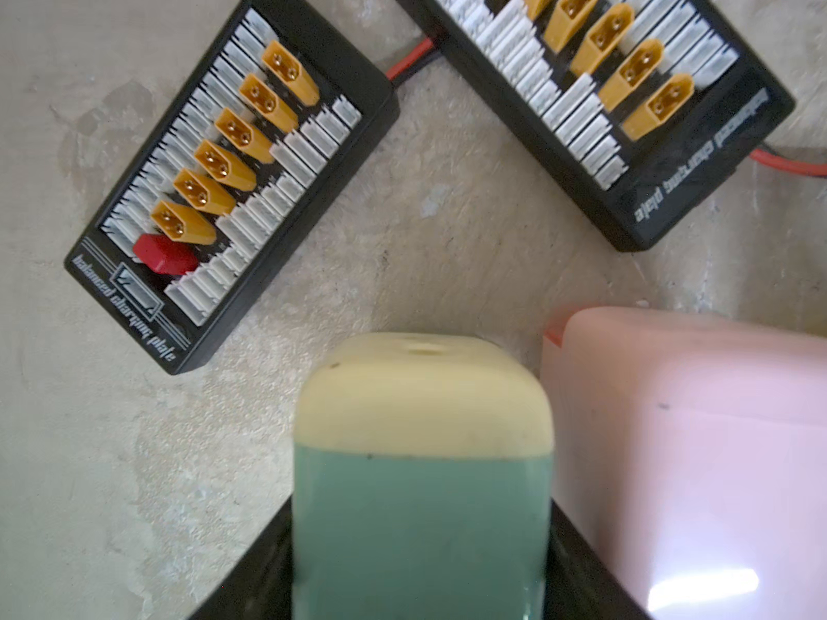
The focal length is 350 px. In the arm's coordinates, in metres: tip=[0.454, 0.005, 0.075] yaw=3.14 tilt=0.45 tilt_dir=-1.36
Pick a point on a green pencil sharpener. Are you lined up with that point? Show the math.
Green pencil sharpener: at (419, 483)
Spot straight below the gripper: (422, 501)
Error right in the image ≈ 0.003 m
Error up in the image ≈ 0.021 m
Image right, in the arm's axes = (cos(yaw), sin(yaw)) = (cos(3.14), sin(3.14)) = (-1.000, 0.002)
Image up, in the arm's axes = (-sin(yaw), cos(yaw)) = (-0.002, -1.000)
Move = error right × image right + error up × image up = 0.003 × (-1.000, 0.002) + 0.021 × (-0.002, -1.000) = (-0.003, -0.021) m
Target = tip + move = (0.454, 0.005) + (-0.003, -0.021) = (0.451, -0.016) m
Length of the move = √((-0.003)² + (-0.021)²) = 0.021 m
Lined up (within 0.02 m)? 0.021 ≥ 0.02, so no
